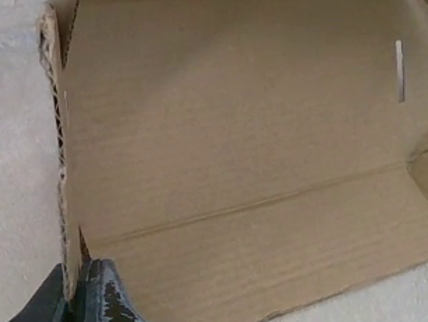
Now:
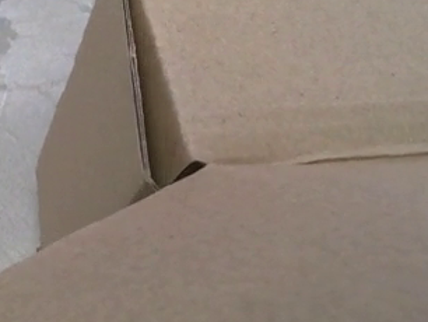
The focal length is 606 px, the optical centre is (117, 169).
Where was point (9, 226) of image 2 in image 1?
out of view
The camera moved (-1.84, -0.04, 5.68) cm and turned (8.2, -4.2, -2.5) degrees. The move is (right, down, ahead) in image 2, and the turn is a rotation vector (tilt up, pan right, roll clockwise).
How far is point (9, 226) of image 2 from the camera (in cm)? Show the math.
Same point in image 1: out of view, so can't triangulate
Estimated depth: about 18.4 cm
